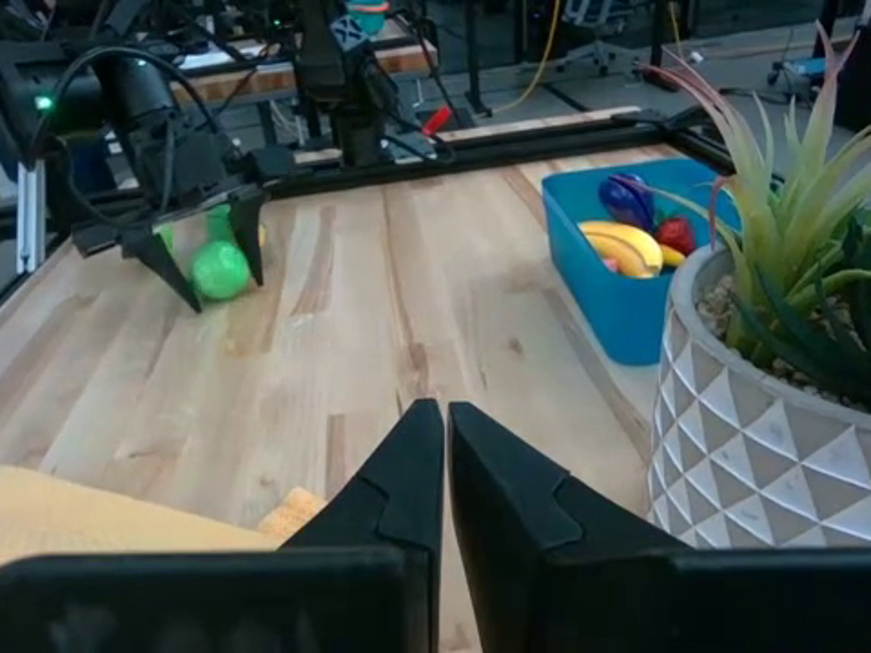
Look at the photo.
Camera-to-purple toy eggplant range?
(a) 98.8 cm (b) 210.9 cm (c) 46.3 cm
c
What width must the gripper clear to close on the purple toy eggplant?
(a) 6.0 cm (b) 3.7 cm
b
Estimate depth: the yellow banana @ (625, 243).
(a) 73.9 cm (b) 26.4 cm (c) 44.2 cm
c
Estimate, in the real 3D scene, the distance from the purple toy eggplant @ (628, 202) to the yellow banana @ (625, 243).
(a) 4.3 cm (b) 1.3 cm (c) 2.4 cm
a
